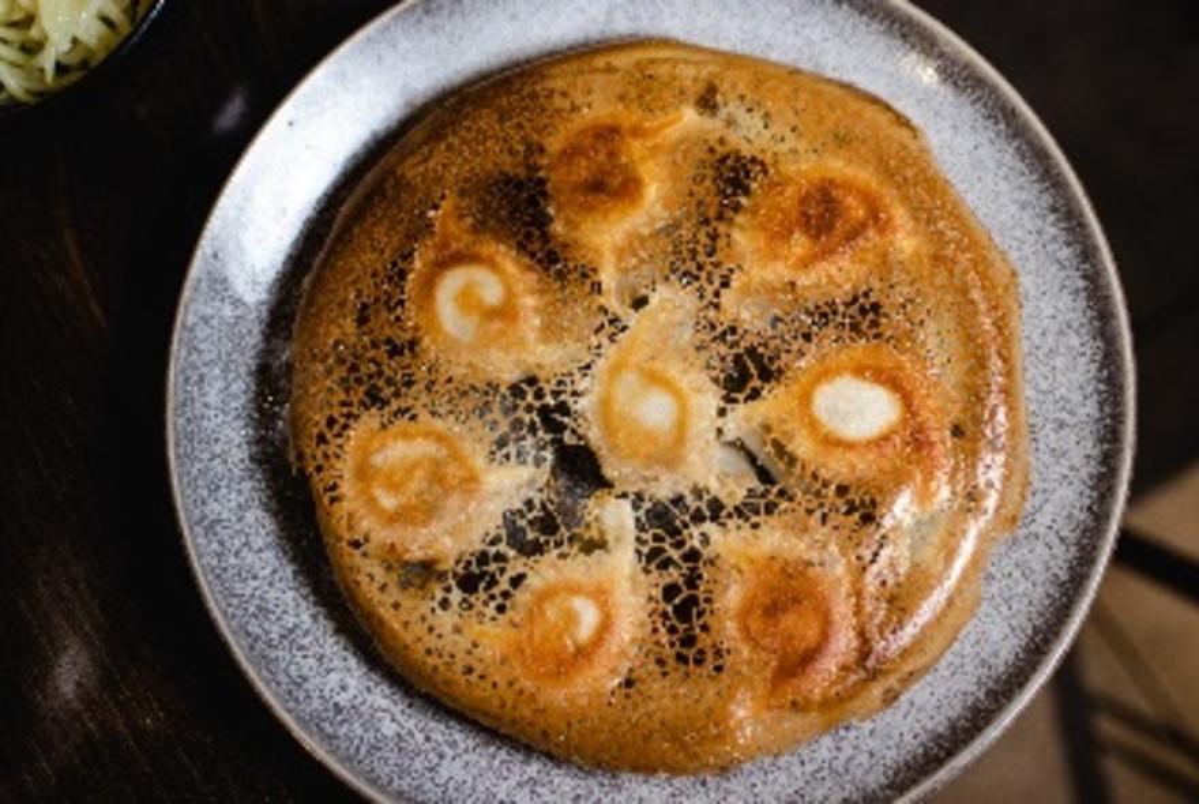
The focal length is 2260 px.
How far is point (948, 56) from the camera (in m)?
0.656
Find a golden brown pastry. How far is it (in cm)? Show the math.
Pixel: (661, 408)
Opposite edges: (318, 266), (993, 538)
Span in the image = sqrt((993 - 318)^2 + (538 - 266)^2) = 728 px
True span: about 20.0 cm
Distance from the camera = focal length * true span / span in the image = 2260 * 20.0 / 728 = 62.1 cm
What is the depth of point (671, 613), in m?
0.608
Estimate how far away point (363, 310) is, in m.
0.632
